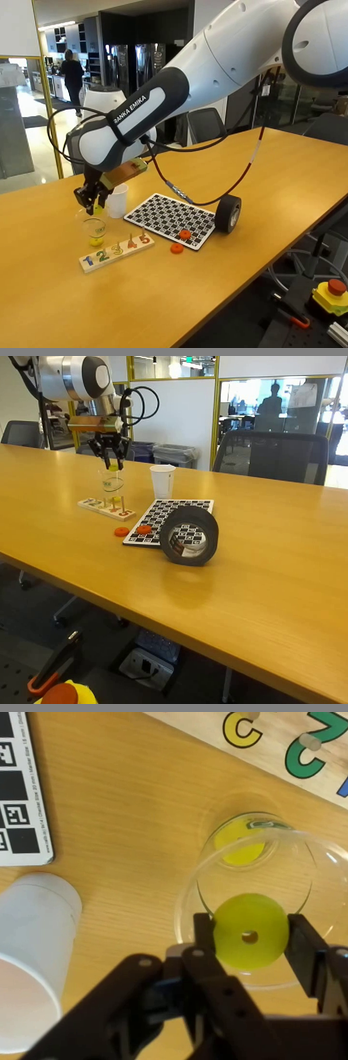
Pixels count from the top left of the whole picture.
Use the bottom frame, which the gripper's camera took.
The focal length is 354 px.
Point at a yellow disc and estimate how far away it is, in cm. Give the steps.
Position in the image: (249, 920)
Edges: (249, 893), (252, 970)
Span in the image = sqrt((252 - 249)^2 + (970 - 893)^2) = 77 px
Actual span: about 3.7 cm
Depth = focal length * actual span / span in the image = 354 * 3.7 / 77 = 17.0 cm
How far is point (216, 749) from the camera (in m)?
0.23
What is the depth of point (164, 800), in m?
0.25
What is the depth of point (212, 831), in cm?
26.4
